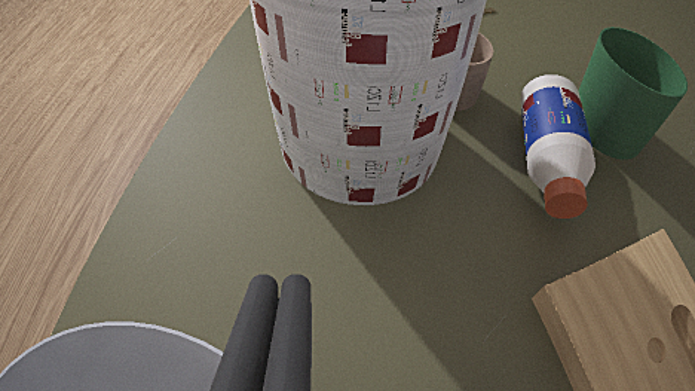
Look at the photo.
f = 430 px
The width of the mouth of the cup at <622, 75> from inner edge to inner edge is 3.3 in.
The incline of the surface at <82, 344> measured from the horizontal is 78 deg.
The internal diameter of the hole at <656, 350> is 0.7 in.
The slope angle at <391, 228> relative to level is 0 deg.
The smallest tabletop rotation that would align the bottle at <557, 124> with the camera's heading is 10 deg.
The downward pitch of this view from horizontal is 55 deg.
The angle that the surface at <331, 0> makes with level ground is 89 deg.
